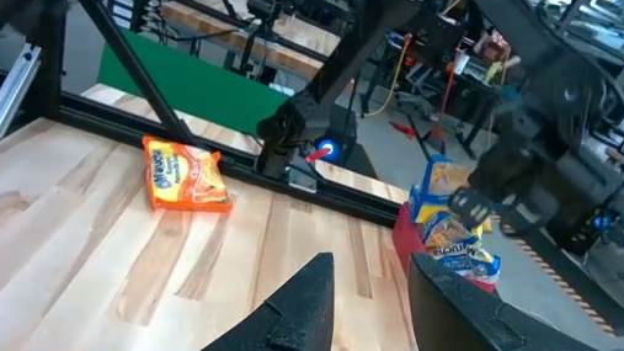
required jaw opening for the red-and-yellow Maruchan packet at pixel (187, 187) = 10.1cm
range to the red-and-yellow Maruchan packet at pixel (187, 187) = 56.7cm
